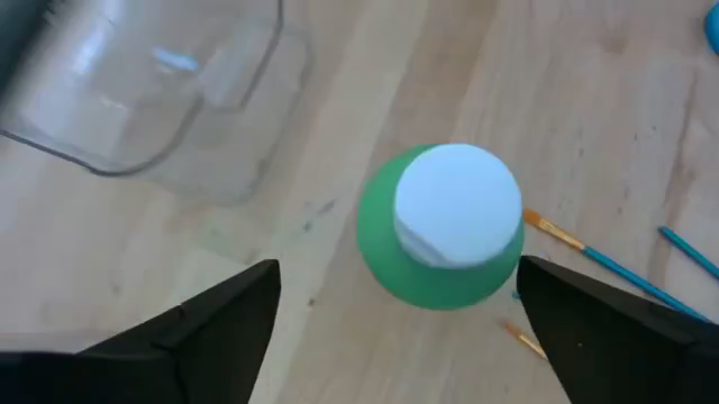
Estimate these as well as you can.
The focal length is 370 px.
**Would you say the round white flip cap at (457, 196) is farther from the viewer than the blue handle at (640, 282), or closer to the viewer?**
closer

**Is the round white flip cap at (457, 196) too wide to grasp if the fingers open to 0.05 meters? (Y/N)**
N

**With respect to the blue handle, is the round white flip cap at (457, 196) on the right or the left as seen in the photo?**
left

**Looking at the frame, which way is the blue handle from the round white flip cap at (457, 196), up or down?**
down

